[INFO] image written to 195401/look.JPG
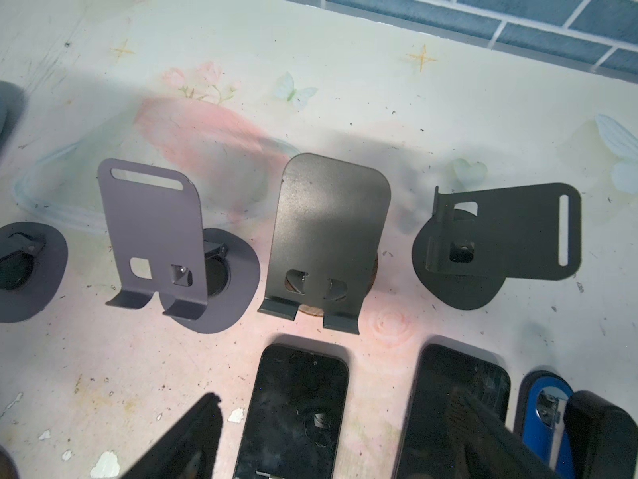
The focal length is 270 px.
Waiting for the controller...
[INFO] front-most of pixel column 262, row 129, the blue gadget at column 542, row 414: The blue gadget at column 542, row 414.
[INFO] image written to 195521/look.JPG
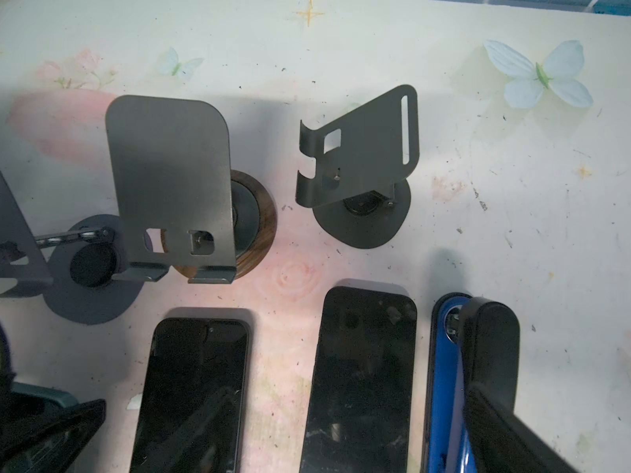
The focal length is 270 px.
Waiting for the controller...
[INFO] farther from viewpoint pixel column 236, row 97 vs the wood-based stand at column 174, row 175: Pixel column 236, row 97.
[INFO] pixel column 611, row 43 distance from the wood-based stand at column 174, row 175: 17.4 inches.
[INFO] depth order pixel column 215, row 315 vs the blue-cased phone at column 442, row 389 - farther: Pixel column 215, row 315.
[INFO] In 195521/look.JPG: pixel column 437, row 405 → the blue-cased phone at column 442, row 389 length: 0.4 inches.
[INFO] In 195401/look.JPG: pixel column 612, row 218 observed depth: 9.7 inches.
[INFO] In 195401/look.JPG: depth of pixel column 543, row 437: 7.5 inches.
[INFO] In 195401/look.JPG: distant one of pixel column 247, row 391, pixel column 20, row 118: Pixel column 20, row 118.
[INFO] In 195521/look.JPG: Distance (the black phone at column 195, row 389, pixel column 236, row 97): 9.6 inches.
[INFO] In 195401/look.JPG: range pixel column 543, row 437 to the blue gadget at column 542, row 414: 0.6 inches.
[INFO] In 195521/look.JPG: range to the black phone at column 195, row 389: 7.8 inches.
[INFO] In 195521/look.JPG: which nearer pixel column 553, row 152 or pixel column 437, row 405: Pixel column 437, row 405.
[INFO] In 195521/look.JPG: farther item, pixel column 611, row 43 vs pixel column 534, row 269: Pixel column 611, row 43.
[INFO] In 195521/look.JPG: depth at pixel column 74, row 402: 8.0 inches.
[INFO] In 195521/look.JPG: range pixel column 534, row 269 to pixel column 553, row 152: 4.5 inches.
